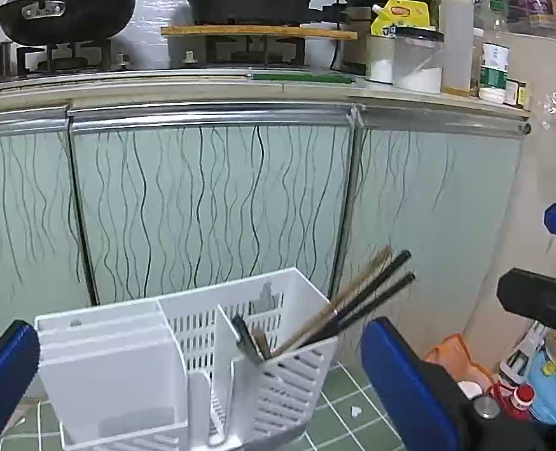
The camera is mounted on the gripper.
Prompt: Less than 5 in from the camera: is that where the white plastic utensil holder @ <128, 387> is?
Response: No

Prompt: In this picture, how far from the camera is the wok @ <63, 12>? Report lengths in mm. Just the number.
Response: 572

